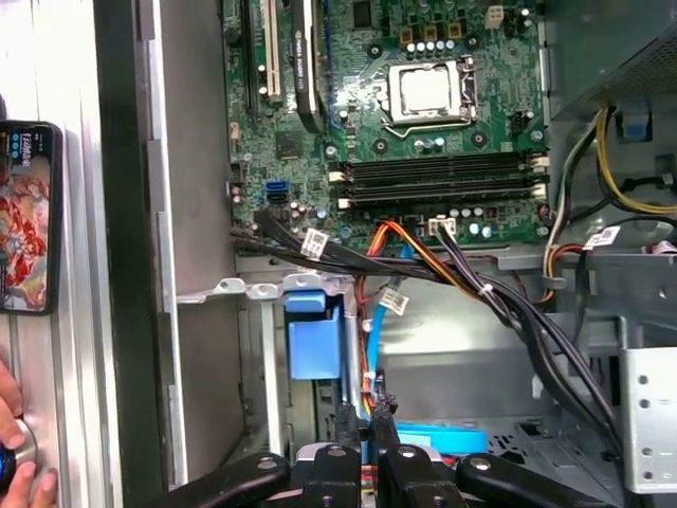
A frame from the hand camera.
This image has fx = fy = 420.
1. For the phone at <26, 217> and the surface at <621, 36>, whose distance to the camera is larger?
The phone at <26, 217>.
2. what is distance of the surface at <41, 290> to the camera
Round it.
About 36 centimetres.
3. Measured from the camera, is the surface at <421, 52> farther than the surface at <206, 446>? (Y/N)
Y.
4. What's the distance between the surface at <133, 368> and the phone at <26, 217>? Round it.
About 27 centimetres.
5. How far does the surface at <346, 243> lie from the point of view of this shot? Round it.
About 33 centimetres.
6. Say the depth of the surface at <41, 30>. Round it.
About 36 centimetres.
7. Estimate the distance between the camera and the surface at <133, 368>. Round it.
About 18 centimetres.
